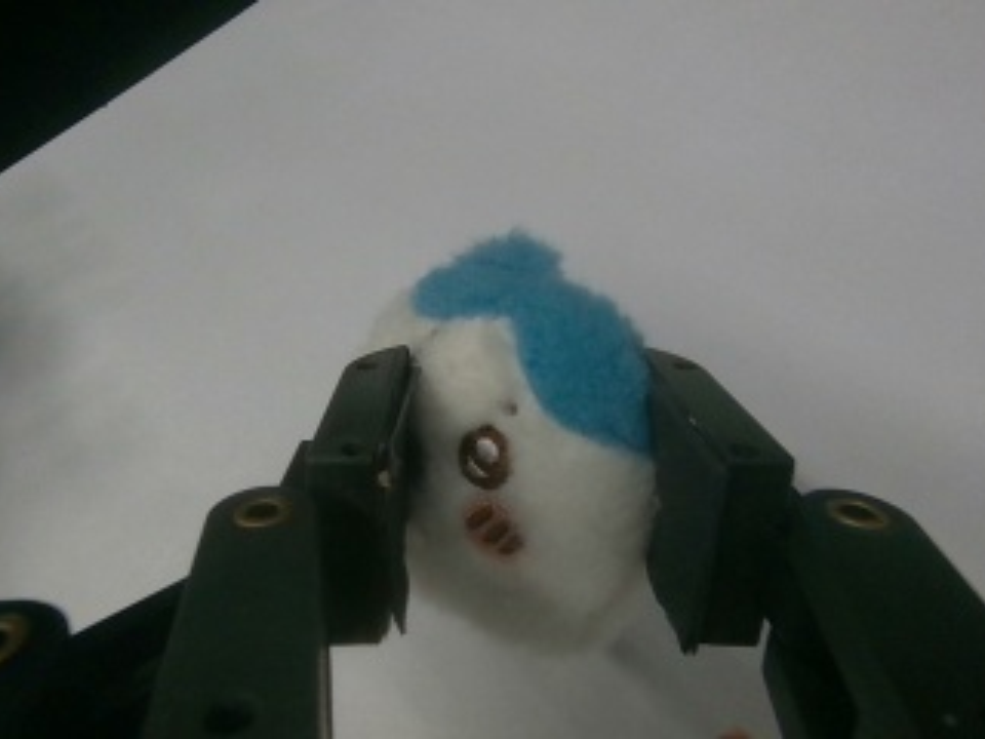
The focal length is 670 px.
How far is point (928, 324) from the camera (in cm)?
16.7
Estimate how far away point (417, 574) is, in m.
0.11
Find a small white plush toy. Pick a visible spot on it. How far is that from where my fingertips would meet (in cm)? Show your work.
Where the fingertips would meet: pixel (504, 408), depth ≈ 11.2 cm
Small white plush toy: pixel (530, 488), depth ≈ 9.2 cm
Ahead = object depth − fingertip depth = 9.2 − 11.2 = -2.0 cm
Right of the fingertips ≈ 0.2 cm
Down from the fingertips ≈ 1.0 cm
Distance = √(ahead² + right² + down²) = √((-2.0)² + 0.2² + 1.0²) = 2.2 cm
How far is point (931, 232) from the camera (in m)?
0.18
